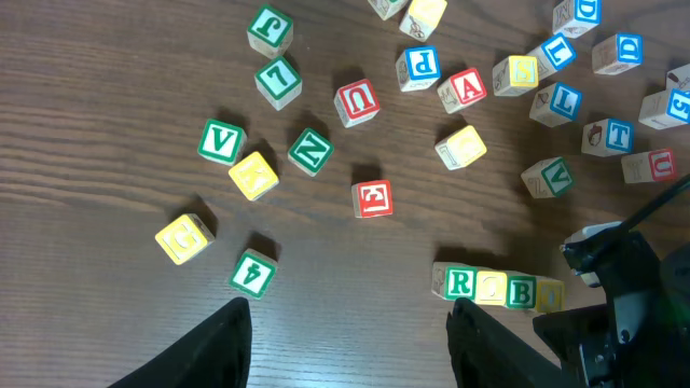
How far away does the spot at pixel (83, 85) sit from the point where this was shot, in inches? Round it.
12 inches
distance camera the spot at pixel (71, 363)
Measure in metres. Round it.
0.29 metres
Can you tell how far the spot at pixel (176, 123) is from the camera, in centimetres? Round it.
31 centimetres
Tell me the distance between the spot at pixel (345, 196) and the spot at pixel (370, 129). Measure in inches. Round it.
3 inches
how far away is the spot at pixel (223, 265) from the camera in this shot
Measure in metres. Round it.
0.31 metres
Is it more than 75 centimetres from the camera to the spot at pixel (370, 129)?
no
